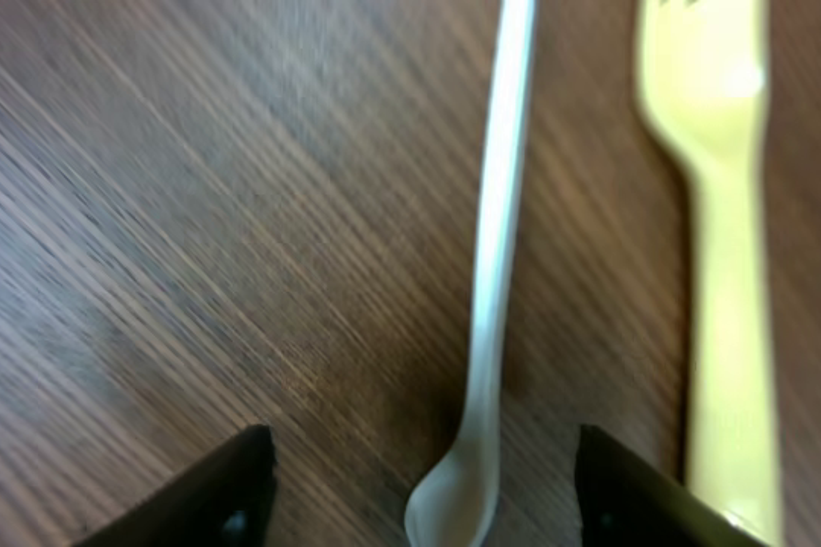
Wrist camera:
(1) A hand sweeping in sideways from the left side of the frame would come level with which one first, the white spoon at pixel (452, 502) or the cream fork at pixel (703, 37)?
[1] the cream fork [2] the white spoon
Solution: [2] the white spoon
(2) A hand sweeping in sideways from the right side of the frame would come level with which one first, the white spoon at pixel (452, 502) or the cream fork at pixel (703, 37)?
[1] the cream fork [2] the white spoon
Solution: [1] the cream fork
